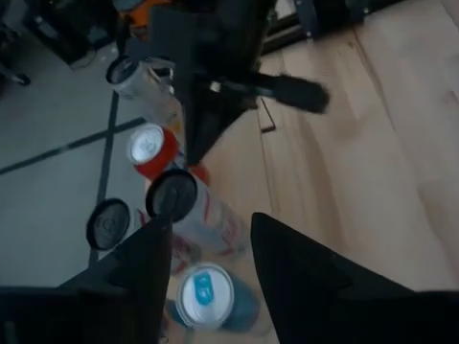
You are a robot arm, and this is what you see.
Question: Is the white can seen at (208, 224) small enough across to fit a 21 millimeters opening?
Answer: No.

Question: Depth to the white can seen at (208, 224), please. Use a full sentence.
Answer: From the look of it, the white can seen at (208, 224) is 275 millimeters from the camera.

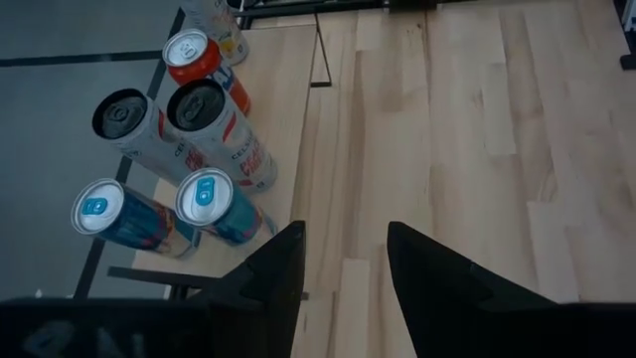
Question: Is the silver can seen at (211, 123) small enough across to fit a 23 millimeters opening?
Answer: No.

Question: Depth to the orange can seen at (195, 61), please. Use a full sentence.
Answer: From the look of it, the orange can seen at (195, 61) is 349 millimeters from the camera.

